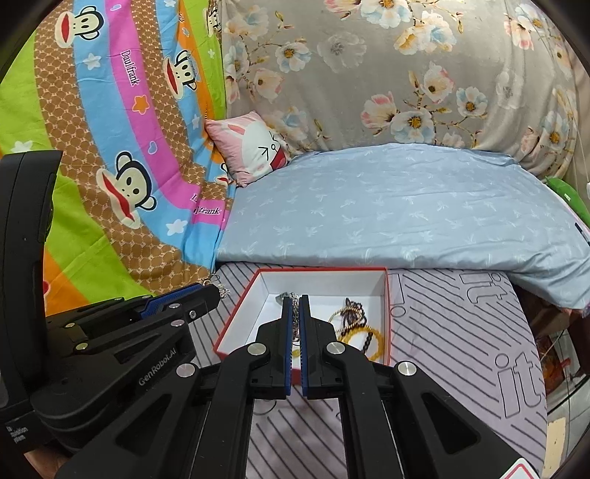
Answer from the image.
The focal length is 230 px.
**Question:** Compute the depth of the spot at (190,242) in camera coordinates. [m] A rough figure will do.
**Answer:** 0.57

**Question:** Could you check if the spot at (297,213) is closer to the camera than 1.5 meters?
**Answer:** Yes

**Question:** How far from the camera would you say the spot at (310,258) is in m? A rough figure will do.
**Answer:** 0.47

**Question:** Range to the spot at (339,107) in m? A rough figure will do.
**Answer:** 0.92

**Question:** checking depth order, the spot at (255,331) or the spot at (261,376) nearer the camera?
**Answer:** spot at (261,376)

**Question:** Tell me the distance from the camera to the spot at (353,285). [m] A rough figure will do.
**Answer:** 0.38

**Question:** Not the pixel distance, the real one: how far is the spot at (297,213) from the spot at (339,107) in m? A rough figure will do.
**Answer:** 0.67

